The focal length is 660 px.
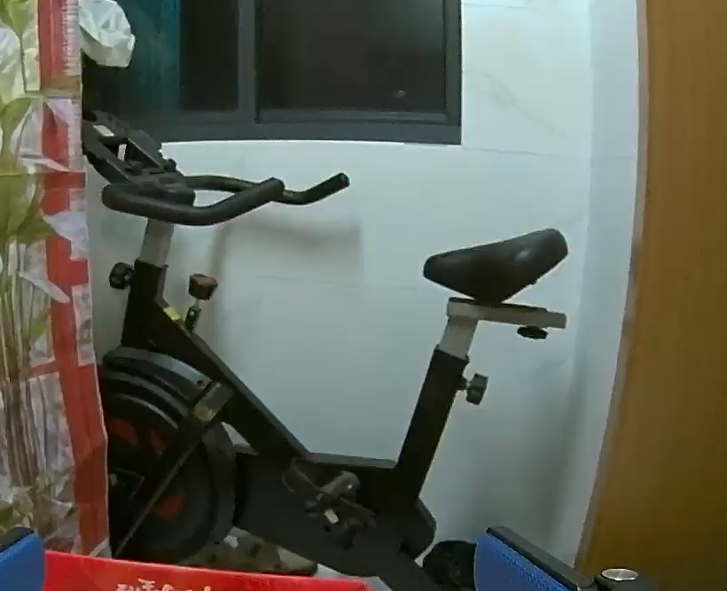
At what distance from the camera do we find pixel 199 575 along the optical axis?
0.495m

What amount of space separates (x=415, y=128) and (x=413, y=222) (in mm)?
216

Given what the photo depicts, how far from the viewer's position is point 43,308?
3.298 ft

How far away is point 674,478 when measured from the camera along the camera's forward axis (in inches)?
29.51

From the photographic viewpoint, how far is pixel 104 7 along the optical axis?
1491 millimetres

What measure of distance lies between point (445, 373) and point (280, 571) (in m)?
0.685

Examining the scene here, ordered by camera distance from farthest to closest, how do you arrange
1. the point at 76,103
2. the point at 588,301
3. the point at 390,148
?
the point at 390,148 > the point at 588,301 > the point at 76,103

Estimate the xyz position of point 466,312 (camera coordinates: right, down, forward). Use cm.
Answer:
(17.4, 2.6, 111.1)

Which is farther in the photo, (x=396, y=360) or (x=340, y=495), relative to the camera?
(x=396, y=360)

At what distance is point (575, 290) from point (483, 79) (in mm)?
472

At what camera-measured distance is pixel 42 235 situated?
3.258 ft

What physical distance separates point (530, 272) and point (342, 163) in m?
0.565

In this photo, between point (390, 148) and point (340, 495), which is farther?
point (390, 148)

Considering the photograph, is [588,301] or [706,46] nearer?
[706,46]

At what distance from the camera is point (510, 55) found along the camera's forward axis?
1.291 metres

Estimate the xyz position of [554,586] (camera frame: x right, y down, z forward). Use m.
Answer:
(0.032, 0.045, 0.096)

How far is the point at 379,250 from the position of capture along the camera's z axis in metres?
1.421

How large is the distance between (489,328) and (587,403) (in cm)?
30.9

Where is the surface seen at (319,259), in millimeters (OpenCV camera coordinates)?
(-95, -80, 1450)

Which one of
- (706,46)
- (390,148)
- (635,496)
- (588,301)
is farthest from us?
(390,148)

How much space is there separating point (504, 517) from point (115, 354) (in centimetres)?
94.8

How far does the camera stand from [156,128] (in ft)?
5.236

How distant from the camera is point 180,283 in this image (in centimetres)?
131.1
